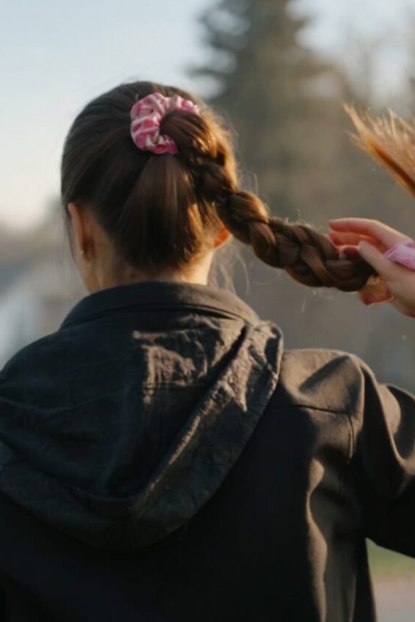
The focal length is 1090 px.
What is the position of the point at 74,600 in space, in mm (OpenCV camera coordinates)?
(-195, 425, 1599)

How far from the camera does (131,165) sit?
1.72 metres

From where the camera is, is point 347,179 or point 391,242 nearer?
point 391,242

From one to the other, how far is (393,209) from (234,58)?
6201 millimetres

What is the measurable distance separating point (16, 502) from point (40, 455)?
8 centimetres

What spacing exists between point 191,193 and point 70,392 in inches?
14.8

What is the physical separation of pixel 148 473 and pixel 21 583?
10.8 inches

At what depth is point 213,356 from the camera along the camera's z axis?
5.30 feet

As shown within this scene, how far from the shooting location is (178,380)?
1.58m

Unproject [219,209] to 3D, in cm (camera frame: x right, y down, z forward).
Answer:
(2, -17, 179)

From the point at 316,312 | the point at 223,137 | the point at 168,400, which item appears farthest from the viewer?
the point at 316,312

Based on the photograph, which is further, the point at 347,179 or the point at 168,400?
the point at 347,179

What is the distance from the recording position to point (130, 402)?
1565mm

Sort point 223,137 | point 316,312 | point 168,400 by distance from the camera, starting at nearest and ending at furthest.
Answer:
point 168,400, point 223,137, point 316,312

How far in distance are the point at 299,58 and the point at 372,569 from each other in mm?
23946

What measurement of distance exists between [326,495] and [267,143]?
92.5ft

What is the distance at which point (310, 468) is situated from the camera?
158 cm

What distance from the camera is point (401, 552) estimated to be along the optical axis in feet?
5.68

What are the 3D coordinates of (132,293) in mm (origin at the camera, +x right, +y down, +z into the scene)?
(-115, -27, 1676)

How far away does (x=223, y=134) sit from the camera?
74.7 inches

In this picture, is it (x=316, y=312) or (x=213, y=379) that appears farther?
(x=316, y=312)

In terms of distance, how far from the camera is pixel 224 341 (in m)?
1.64

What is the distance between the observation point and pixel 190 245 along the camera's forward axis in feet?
5.70
